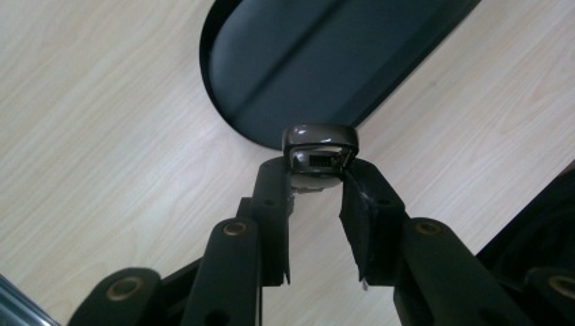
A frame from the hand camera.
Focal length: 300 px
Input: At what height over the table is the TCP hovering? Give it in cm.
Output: 16 cm.
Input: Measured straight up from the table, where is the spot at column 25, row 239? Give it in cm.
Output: 0 cm.
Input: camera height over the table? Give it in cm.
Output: 27 cm.
